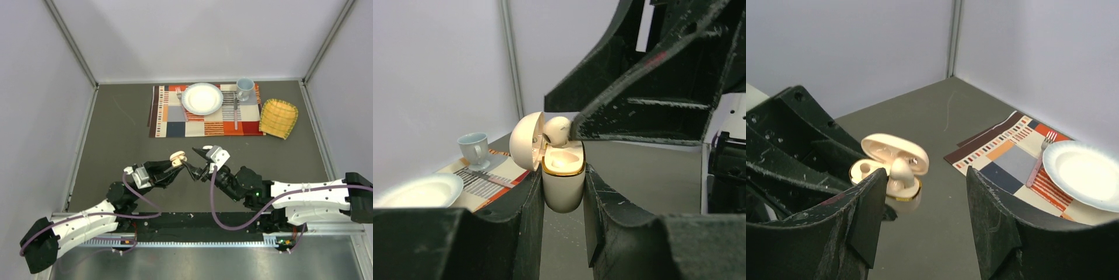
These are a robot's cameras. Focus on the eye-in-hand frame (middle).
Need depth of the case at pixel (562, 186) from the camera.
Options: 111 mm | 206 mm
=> 111 mm
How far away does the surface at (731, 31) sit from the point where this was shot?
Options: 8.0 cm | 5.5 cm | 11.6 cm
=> 11.6 cm
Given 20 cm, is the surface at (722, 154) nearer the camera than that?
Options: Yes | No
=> No
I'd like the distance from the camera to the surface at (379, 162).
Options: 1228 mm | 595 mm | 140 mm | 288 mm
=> 595 mm
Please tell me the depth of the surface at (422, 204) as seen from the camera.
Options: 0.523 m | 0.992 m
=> 0.523 m
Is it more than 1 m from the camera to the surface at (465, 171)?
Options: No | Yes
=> No
